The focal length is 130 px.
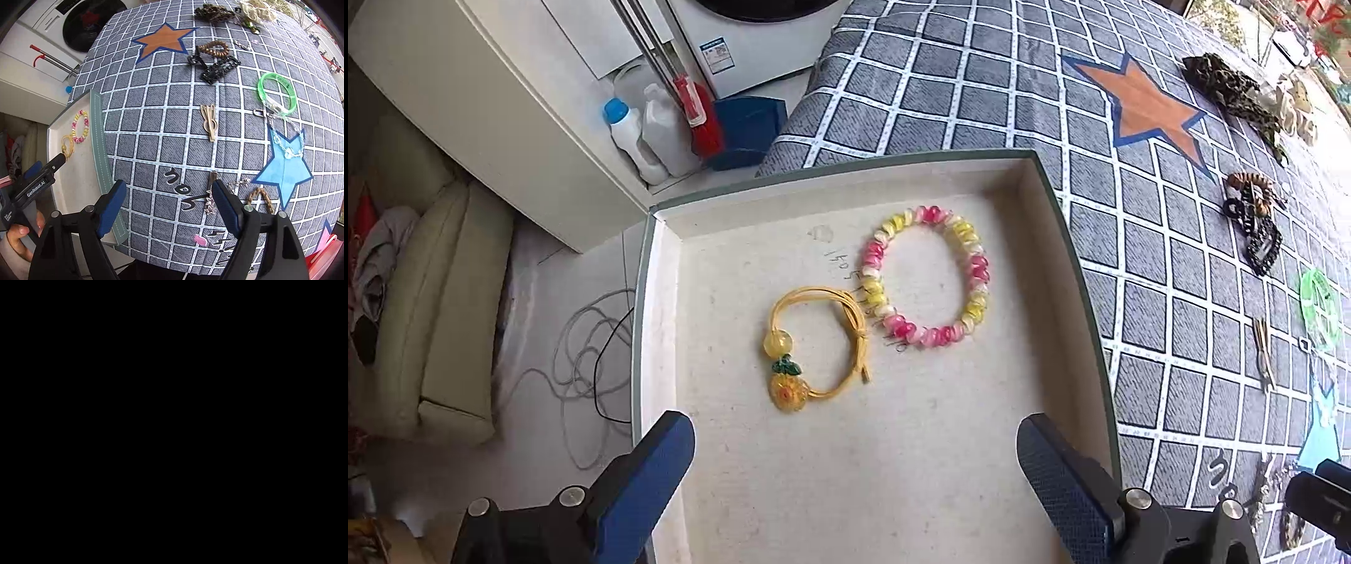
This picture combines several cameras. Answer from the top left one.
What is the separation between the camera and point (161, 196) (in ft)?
0.615

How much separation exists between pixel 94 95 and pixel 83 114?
0.180 ft

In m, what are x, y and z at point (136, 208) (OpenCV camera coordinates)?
(-0.052, 0.102, 0.196)

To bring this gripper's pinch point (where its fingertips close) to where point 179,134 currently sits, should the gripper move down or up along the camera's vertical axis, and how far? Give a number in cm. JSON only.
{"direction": "up", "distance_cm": 5.4}

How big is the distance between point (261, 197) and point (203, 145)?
11.9 centimetres

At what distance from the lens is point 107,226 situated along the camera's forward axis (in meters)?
0.067

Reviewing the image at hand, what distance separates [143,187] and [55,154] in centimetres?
29.5

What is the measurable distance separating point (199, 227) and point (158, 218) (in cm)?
6.5

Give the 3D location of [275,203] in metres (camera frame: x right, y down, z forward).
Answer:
(0.163, 0.086, 0.138)

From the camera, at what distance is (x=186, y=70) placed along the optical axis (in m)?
0.199

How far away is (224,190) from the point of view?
3.44 inches

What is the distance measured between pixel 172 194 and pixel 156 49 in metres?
0.278

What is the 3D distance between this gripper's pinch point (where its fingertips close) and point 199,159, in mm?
69

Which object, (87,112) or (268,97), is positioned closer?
(268,97)

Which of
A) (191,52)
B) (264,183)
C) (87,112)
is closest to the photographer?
(264,183)

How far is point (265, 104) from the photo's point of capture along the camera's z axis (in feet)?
0.515

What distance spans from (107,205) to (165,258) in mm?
189

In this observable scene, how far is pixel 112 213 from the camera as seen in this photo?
7.8cm

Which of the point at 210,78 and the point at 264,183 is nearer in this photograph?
the point at 264,183

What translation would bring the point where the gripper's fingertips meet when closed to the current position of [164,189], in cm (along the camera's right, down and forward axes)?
(-0.7, 2.6, 5.8)

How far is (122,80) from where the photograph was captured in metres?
0.233

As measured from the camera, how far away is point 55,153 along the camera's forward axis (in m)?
0.276

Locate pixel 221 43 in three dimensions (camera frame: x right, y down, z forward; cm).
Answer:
(9.5, -18.5, 17.0)

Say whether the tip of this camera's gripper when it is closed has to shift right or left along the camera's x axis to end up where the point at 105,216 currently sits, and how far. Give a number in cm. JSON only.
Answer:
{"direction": "left", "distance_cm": 4.0}

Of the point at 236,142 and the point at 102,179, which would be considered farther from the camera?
the point at 102,179

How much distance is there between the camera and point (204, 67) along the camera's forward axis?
188mm

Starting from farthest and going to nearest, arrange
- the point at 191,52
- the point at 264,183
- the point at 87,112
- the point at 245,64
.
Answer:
the point at 87,112 → the point at 191,52 → the point at 245,64 → the point at 264,183
